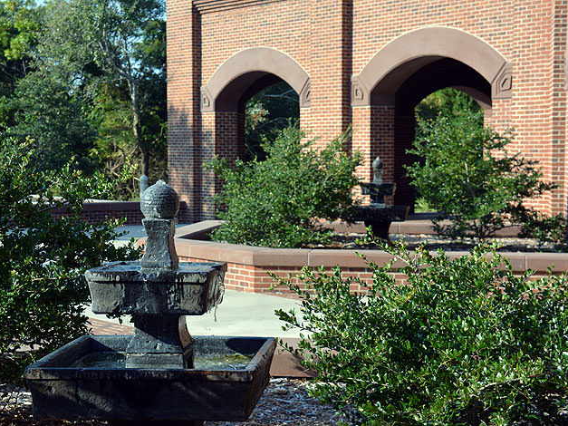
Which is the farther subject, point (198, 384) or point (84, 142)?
point (84, 142)

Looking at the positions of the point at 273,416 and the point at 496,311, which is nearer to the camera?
the point at 496,311

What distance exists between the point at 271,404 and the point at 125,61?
25.9 metres

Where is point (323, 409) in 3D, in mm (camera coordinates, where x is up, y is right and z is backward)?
(-1483, 301, -5701)

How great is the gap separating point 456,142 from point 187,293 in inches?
322

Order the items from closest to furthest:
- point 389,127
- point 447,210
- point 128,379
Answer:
1. point 128,379
2. point 447,210
3. point 389,127

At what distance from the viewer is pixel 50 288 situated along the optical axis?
5.07 meters

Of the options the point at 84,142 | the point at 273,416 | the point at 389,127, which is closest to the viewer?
the point at 273,416

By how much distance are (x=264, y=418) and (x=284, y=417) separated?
0.49 ft

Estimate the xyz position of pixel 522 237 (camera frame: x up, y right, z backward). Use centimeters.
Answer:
(-44, 420, -1336)

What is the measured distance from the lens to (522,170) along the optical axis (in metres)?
13.2

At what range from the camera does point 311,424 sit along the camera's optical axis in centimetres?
534

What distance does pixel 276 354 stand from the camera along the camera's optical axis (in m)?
6.43

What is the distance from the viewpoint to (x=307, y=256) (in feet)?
32.7

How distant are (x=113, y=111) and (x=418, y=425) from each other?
28.5 m

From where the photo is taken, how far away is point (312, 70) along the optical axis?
17.0 meters

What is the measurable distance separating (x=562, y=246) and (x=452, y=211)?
173 centimetres

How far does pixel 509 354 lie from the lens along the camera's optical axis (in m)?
4.04

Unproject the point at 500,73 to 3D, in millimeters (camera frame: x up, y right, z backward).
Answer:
(2661, 4142, -14483)

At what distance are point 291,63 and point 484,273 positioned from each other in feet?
45.1

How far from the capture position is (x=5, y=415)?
214 inches

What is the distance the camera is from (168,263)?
13.4 ft

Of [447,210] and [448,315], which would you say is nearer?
[448,315]
